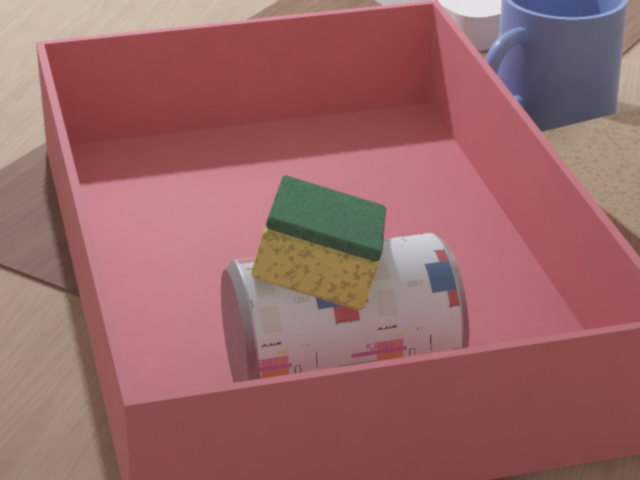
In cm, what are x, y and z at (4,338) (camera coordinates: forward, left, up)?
(87.1, 16.8, -5.3)

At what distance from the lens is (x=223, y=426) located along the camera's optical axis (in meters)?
0.712

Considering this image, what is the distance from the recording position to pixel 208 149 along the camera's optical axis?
1.039 m

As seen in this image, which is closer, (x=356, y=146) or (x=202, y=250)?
(x=202, y=250)

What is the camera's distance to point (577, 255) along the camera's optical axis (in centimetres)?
86.2

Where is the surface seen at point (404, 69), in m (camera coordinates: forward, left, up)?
(1.076, -0.056, 0.112)

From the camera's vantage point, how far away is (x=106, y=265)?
0.922 m

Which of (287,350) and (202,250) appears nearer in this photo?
(287,350)

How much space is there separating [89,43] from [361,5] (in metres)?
0.293

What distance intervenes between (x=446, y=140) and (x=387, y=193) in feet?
0.259

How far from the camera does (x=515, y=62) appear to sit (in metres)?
1.044

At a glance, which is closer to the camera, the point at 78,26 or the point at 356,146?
the point at 356,146

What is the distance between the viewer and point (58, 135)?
90.2 cm

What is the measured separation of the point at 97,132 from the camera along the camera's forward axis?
1045 mm

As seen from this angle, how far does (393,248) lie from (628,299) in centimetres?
11.9

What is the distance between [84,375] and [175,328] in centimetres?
5.7

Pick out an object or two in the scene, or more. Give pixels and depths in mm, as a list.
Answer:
- sponge (321, 243): 763 mm

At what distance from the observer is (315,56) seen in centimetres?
105.5
